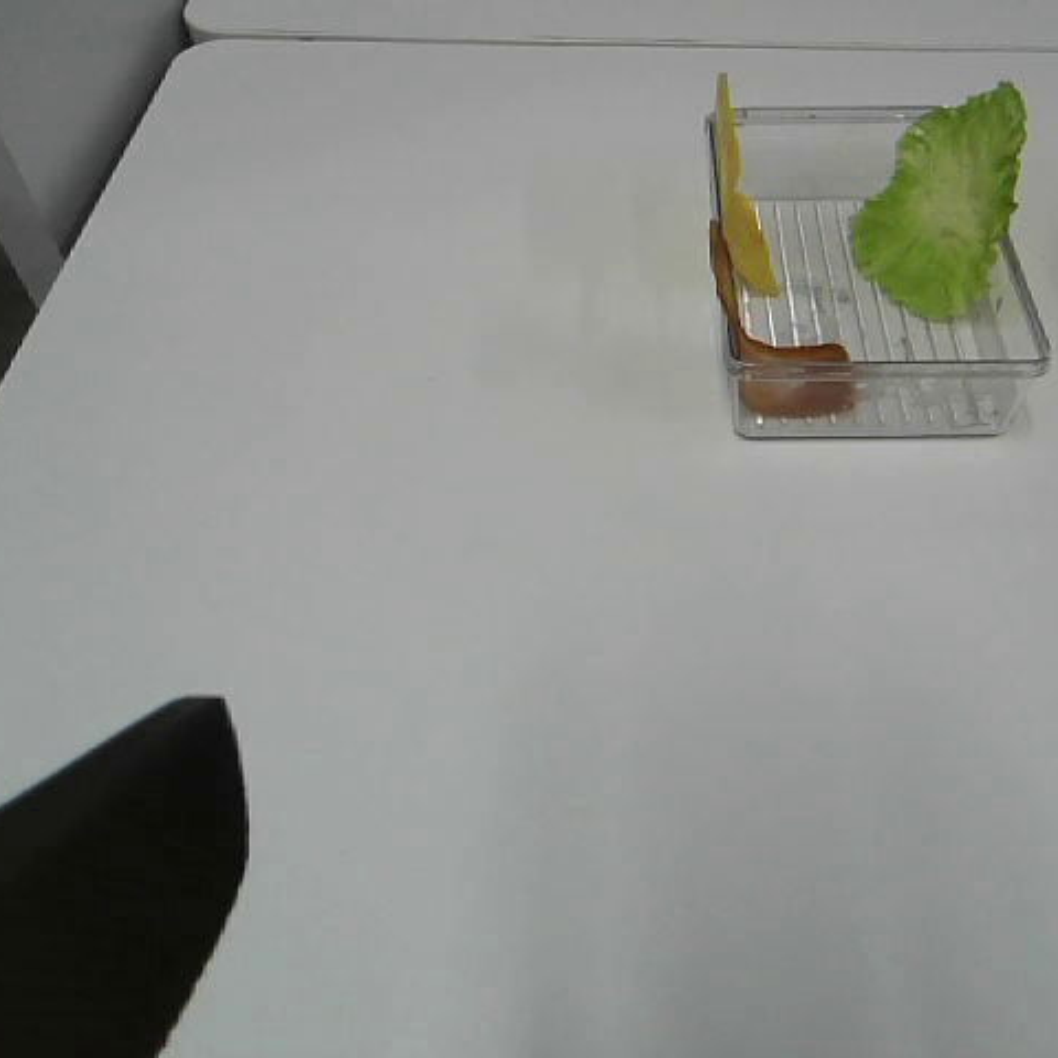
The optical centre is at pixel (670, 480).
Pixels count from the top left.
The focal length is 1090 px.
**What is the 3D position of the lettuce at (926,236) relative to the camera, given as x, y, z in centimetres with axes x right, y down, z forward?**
[12.1, -11.5, 51.4]

